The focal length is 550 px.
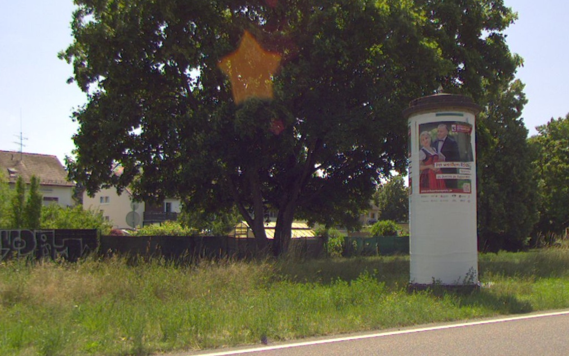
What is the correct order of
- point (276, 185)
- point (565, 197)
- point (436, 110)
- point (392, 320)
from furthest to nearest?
point (565, 197) → point (276, 185) → point (436, 110) → point (392, 320)

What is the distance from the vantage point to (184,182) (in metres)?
24.2

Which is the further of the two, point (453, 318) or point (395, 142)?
point (395, 142)

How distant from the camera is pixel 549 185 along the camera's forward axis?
5784 cm

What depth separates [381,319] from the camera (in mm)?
8127

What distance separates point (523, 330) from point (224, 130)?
1294cm

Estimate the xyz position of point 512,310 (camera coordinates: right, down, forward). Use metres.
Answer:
(3.88, 2.17, 9.32)

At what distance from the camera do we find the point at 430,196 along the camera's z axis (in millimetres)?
11601

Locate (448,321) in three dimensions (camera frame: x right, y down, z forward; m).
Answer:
(2.45, 2.07, 8.20)

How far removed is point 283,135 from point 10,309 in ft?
34.5

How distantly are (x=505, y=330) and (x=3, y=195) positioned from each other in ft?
90.7

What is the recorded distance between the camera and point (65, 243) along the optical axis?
74.7 ft

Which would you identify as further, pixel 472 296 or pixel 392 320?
pixel 472 296

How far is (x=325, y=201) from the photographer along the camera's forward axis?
88.6 feet

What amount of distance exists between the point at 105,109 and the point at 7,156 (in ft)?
139

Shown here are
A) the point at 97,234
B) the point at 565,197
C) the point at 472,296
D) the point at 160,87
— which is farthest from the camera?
the point at 565,197

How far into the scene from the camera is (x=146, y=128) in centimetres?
2422

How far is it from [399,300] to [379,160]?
14932 mm

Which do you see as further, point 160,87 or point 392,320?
point 160,87

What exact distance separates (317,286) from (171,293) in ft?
10.3

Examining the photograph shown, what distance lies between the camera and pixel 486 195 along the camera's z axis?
139ft

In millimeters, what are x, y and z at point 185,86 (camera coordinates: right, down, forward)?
(-3880, -3437, 21873)

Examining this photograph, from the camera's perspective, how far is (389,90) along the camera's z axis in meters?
17.9
